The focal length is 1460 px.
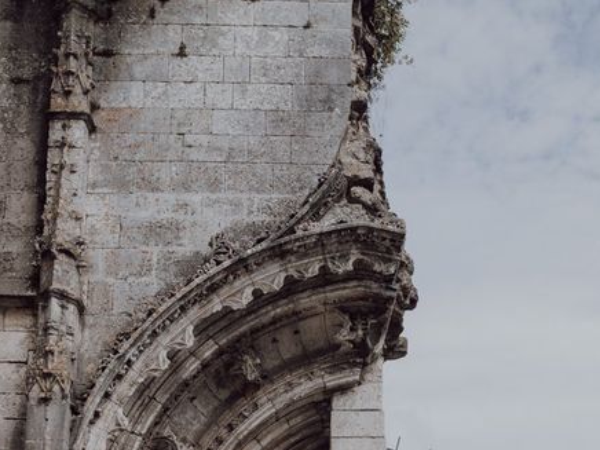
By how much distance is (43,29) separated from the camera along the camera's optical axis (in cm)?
1266

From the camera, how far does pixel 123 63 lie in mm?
12604

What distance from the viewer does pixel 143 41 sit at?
1268 cm

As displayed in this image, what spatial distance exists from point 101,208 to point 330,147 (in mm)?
1991

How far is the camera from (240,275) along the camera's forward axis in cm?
1161

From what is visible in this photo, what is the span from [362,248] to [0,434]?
3191mm

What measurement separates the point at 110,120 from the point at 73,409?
8.51ft

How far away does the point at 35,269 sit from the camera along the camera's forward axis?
11.7 m

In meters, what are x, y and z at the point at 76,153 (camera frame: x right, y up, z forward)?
(-1.83, 0.59, 11.98)

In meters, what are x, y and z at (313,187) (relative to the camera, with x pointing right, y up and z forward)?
(0.11, 0.31, 12.15)

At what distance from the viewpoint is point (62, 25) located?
1237cm

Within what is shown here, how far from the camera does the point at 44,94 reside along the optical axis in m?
12.4

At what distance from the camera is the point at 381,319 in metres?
12.0

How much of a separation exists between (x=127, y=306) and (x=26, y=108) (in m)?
1.97

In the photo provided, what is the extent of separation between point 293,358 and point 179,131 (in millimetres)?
2153

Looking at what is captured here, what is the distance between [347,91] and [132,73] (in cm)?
185

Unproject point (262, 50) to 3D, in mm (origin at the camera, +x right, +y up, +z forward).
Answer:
(-328, 1517, 12701)

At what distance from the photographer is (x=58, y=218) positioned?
461 inches
